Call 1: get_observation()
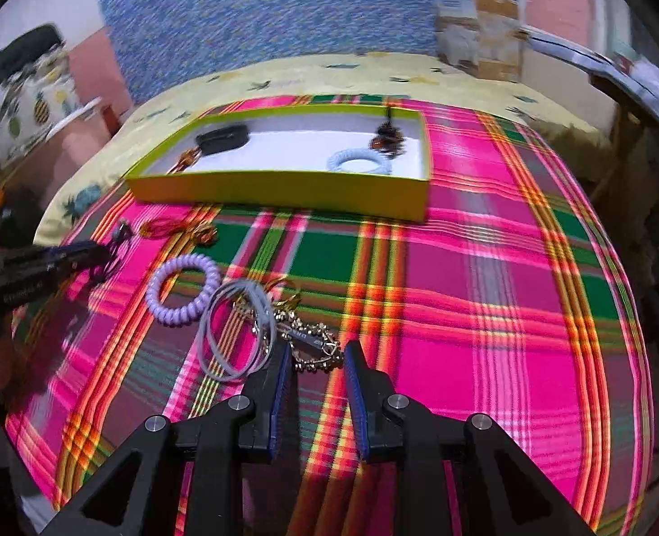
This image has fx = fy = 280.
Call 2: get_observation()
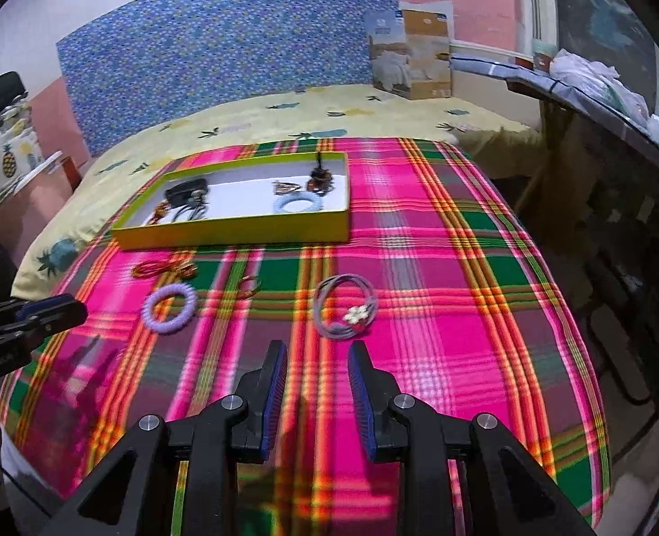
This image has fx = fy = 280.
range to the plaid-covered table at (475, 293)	20.5 cm
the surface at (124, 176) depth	68.6 cm
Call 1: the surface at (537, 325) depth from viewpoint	12.5 cm
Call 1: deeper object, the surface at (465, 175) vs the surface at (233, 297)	The surface at (465, 175)
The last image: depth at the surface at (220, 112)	114.0 cm
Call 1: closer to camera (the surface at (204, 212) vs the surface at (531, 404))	The surface at (531, 404)
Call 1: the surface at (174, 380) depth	11.8 cm
